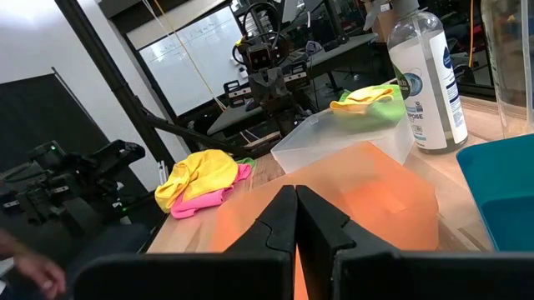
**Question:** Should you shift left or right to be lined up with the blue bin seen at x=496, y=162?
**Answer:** Right, judging by the image.

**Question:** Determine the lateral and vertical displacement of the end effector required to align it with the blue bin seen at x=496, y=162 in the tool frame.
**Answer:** Move the gripper 22.7 centimeters right and 5.6 centimeters down.

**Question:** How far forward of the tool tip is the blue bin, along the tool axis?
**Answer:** I'd say 16.6 centimeters.

